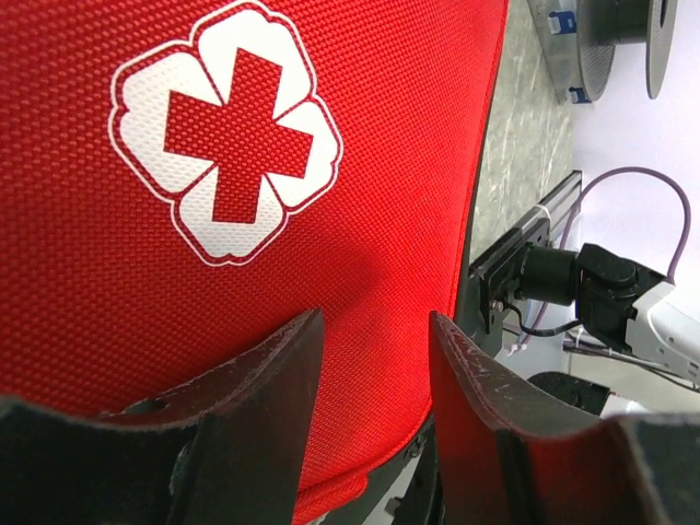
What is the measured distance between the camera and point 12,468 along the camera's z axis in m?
0.036

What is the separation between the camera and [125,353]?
10.2 centimetres

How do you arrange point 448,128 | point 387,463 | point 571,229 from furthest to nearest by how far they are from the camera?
1. point 571,229
2. point 387,463
3. point 448,128

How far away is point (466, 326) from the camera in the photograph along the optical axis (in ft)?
1.479

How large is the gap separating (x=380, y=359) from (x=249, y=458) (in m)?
0.098

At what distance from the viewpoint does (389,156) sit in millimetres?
152

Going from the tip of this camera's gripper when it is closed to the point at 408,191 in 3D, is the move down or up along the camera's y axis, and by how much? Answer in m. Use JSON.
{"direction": "up", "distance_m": 0.043}

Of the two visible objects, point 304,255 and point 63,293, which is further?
point 304,255

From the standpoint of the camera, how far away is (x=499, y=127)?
449mm

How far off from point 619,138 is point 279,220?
70.7cm

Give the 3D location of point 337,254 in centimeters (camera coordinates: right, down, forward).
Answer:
(-0.3, -0.2, 14.4)

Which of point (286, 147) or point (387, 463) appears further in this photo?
point (387, 463)

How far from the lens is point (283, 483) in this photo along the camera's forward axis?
0.105m

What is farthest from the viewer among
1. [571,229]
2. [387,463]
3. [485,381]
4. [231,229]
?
[571,229]

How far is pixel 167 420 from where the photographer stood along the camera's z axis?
0.065 meters

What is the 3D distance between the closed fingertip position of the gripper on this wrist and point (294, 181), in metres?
0.051

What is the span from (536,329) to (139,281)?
0.614 meters

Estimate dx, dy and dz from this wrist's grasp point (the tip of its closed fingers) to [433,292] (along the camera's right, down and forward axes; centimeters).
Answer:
(2.8, -0.6, 4.4)

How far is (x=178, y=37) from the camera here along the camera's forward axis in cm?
9.6

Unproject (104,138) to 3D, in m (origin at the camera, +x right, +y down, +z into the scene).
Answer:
(-0.045, -0.023, 0.091)

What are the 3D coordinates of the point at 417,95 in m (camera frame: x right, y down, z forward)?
(0.022, -0.055, 0.155)

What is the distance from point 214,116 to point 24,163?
0.121ft

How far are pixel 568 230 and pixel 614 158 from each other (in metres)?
0.140

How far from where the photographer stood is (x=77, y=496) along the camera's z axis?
0.142ft

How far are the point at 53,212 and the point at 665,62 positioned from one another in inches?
24.86

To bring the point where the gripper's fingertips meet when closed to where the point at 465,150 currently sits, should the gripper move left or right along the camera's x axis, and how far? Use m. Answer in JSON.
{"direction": "right", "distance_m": 0.040}

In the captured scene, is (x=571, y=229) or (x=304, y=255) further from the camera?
(x=571, y=229)
